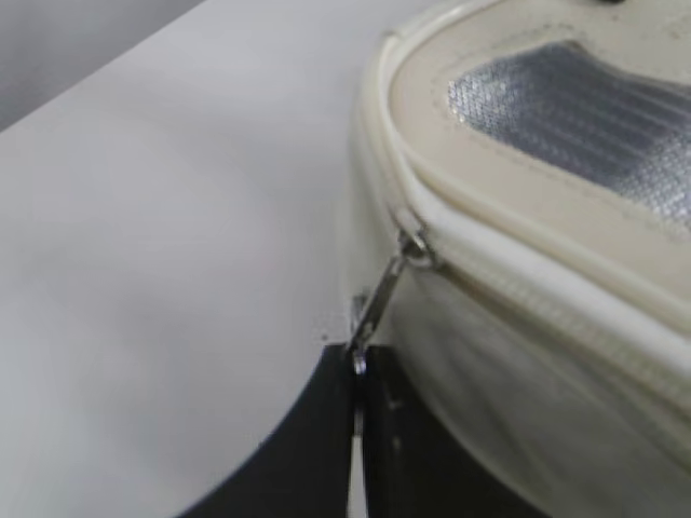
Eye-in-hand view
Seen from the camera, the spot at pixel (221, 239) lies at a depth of 25.9 centimeters.
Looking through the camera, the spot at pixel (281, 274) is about 24.7 centimeters away.
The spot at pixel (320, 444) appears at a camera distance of 7.9 centimeters.
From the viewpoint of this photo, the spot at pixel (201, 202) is 27.2 centimeters away.
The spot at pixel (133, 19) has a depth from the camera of 38.9 centimeters.
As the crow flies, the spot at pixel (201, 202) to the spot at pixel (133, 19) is 19.9 centimeters.
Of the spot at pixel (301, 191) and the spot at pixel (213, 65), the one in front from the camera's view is the spot at pixel (301, 191).
